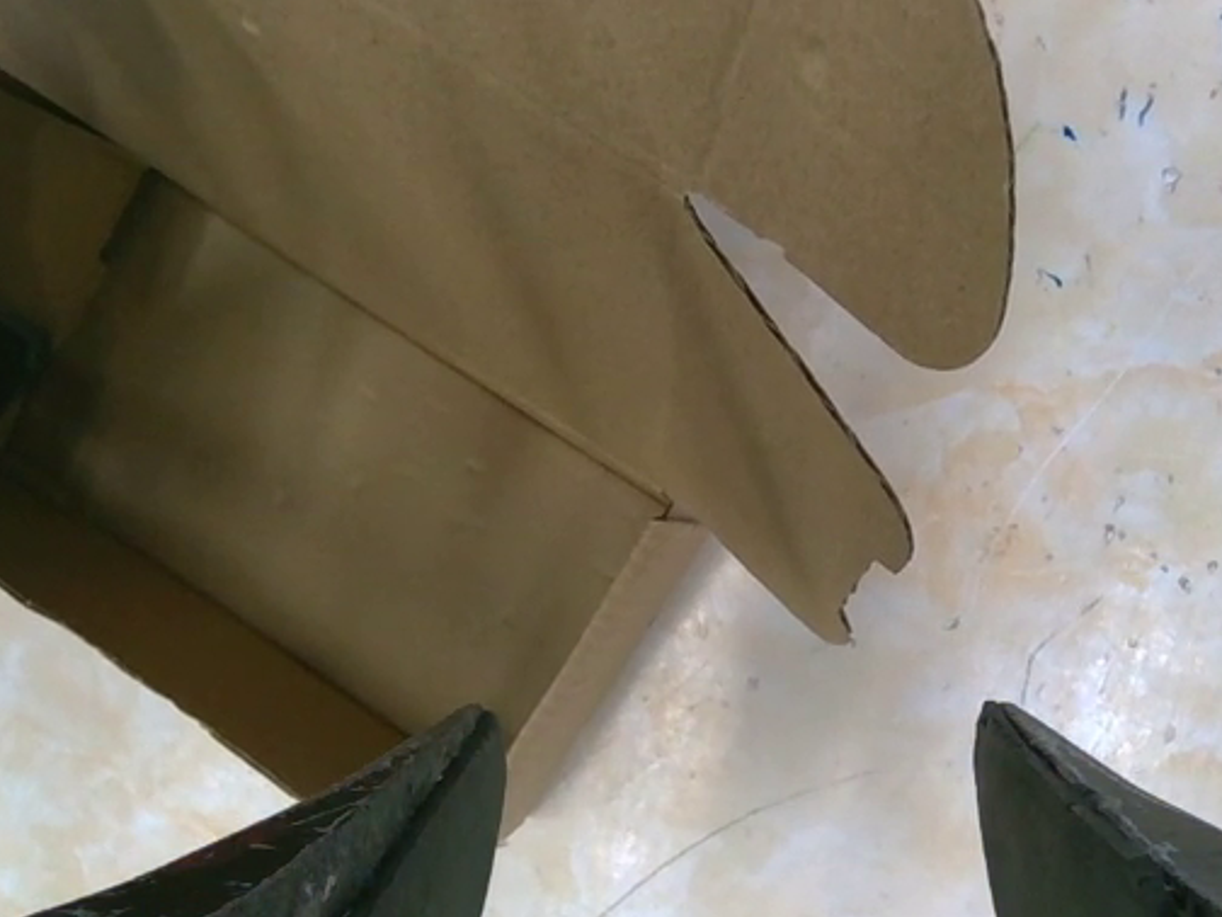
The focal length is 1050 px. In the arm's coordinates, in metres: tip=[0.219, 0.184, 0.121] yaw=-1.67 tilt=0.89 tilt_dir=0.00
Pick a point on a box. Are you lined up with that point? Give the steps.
Box: pixel (413, 408)
Where the gripper would land if lowered vertically: (800, 669)
Offset right in the image ≈ -0.098 m
Offset up in the image ≈ 0.065 m
Image right, in the arm's axes = (cos(yaw), sin(yaw)) = (cos(-1.67), sin(-1.67)) = (-0.099, -0.995)
Image up, in the arm's axes = (-sin(yaw), cos(yaw)) = (0.995, -0.099)
Move = offset right × image right + offset up × image up = -0.098 × (-0.099, -0.995) + 0.065 × (0.995, -0.099) = (0.074, 0.091) m
Target = tip + move = (0.219, 0.184) + (0.074, 0.091) = (0.293, 0.275) m
Distance to move = √(0.074² + 0.091²) = 0.117 m
Lined up (within 0.02 m)? 0.117 ≥ 0.02, so no
